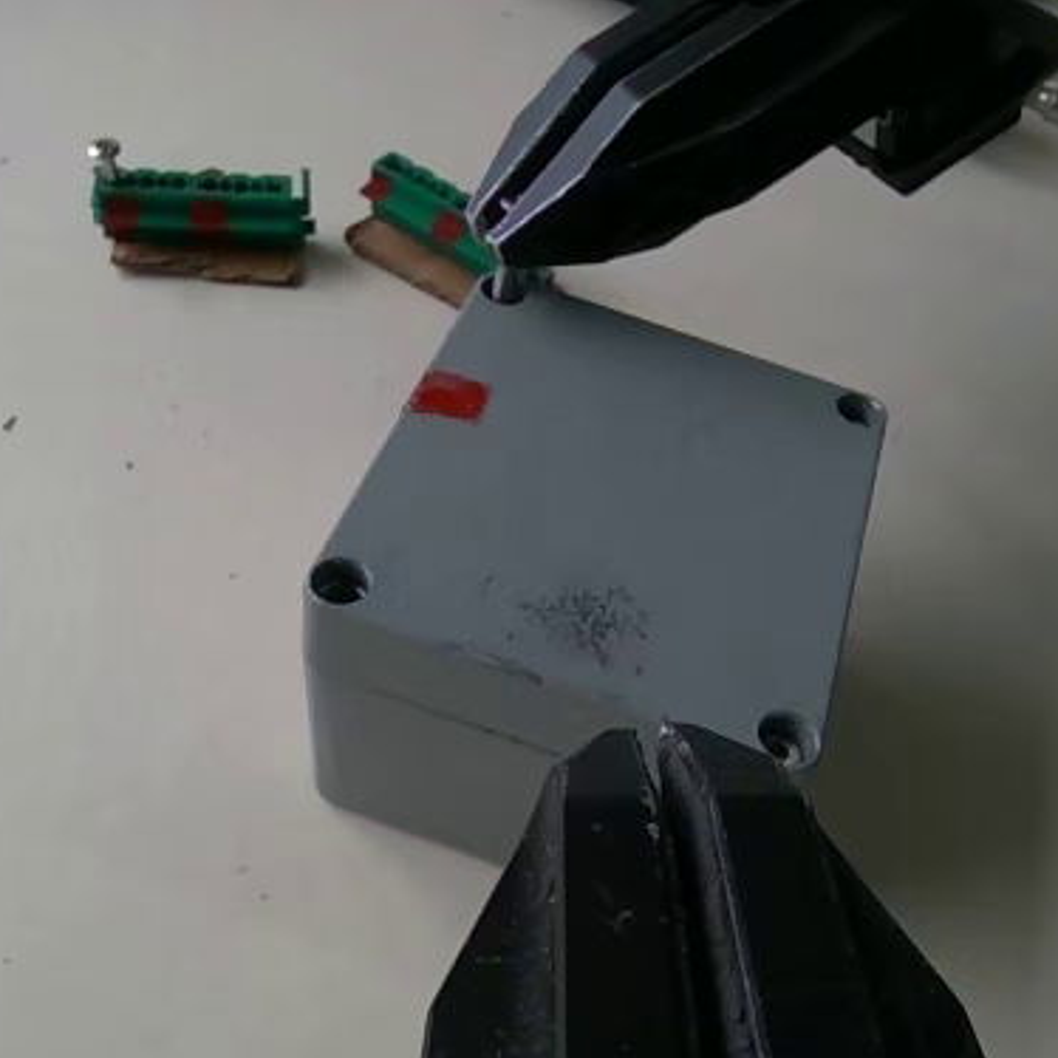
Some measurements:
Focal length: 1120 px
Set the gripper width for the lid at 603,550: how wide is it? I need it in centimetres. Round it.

Close to 7cm.

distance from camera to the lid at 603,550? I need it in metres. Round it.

It's 0.16m away.

